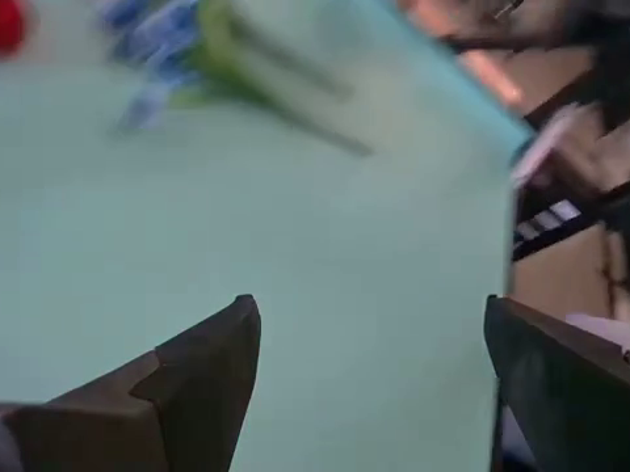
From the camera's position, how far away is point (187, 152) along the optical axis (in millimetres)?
370

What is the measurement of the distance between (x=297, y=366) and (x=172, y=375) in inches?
10.94

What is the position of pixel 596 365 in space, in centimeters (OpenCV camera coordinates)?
(4.6, 2.1, 6.7)

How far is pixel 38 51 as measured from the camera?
1.122 ft

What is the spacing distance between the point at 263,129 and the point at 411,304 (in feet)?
0.75

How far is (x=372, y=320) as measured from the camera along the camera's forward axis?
0.39 meters

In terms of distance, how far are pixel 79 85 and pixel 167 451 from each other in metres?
0.36

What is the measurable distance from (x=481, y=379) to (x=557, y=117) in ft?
1.50

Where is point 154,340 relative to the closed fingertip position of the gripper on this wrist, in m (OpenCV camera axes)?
(-0.124, 0.050, 0.181)

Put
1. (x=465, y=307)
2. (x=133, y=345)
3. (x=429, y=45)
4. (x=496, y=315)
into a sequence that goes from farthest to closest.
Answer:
1. (x=429, y=45)
2. (x=465, y=307)
3. (x=133, y=345)
4. (x=496, y=315)

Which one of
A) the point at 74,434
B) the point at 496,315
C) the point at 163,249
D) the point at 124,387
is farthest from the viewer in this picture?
the point at 163,249

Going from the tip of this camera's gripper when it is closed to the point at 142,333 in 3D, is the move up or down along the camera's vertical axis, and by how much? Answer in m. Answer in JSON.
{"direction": "down", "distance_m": 0.045}

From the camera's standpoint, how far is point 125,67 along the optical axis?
37.7cm

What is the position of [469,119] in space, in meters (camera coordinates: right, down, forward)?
(0.242, -0.182, 0.654)

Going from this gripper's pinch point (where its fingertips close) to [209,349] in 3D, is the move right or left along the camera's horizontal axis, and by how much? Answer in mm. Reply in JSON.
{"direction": "left", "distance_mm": 35}

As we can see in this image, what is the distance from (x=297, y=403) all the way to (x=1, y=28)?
34.2 cm

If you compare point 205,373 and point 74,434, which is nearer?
point 74,434

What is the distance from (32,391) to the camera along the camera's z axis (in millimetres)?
245

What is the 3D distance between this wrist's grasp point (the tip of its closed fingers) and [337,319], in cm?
26.9

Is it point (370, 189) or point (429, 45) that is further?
point (429, 45)

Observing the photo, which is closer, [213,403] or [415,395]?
[213,403]

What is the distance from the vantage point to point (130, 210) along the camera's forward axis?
32.3 centimetres

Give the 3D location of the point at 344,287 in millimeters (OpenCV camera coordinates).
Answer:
(28, 48, 390)

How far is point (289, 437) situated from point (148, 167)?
9.19 inches

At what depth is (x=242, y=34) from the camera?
0.47 m

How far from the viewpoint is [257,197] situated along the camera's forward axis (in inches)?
15.20

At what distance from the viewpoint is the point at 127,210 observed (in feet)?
1.05
